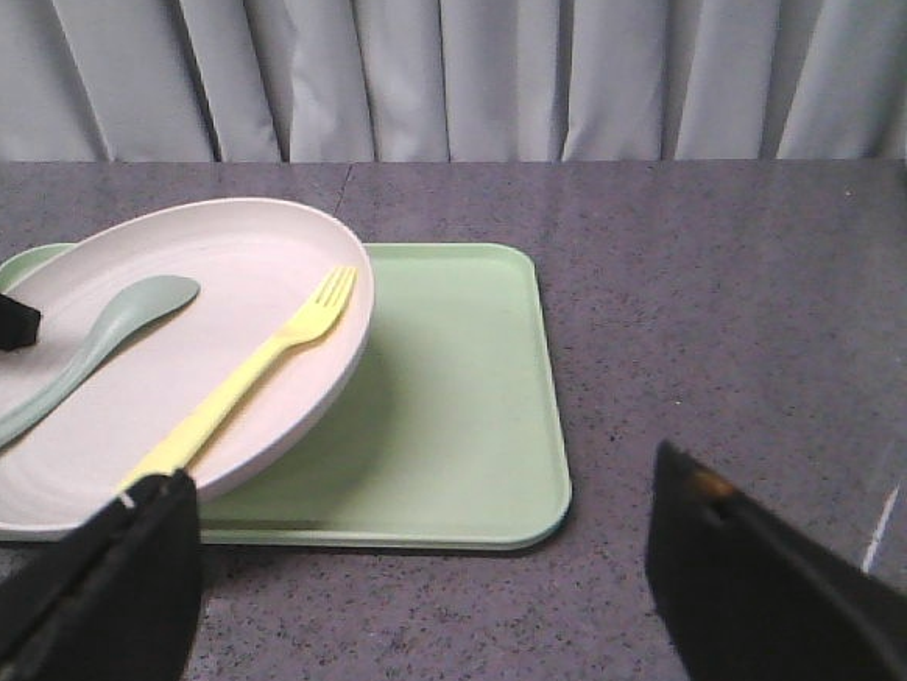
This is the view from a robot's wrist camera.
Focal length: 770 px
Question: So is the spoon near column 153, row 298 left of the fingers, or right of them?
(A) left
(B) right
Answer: (A)

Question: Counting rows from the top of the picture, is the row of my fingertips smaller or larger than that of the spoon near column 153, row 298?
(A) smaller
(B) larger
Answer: (B)

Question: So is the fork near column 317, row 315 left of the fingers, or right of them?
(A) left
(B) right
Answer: (A)

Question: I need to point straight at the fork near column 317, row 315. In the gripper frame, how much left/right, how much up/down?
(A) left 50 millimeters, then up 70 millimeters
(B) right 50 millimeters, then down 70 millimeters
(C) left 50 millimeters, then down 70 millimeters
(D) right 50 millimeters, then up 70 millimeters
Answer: (C)

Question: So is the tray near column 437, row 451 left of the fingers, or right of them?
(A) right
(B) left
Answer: (A)

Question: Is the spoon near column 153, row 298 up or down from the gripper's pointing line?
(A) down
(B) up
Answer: (A)

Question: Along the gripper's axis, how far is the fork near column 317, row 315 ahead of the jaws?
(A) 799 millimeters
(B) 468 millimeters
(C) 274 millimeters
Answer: (C)

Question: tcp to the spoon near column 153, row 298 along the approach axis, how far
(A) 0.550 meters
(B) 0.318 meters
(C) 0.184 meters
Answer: (B)

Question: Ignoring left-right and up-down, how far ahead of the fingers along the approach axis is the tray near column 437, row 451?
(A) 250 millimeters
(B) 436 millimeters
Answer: (A)

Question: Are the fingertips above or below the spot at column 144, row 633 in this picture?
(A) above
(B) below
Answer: (A)

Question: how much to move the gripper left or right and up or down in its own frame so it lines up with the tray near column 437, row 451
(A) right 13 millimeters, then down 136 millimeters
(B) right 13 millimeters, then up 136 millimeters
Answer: (A)

